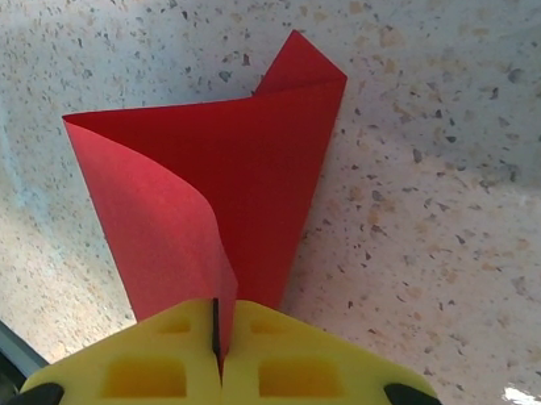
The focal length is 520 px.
Tell me how much farther the gripper must advance to line up with the red paper located at column 203, row 188. Roughly is fine.
Answer:
Approx. 27 millimeters.
Sideways, where's the red paper located at column 203, row 188 compared to the fingertips? Roughly is fine.
Answer:
4 millimeters to the left.
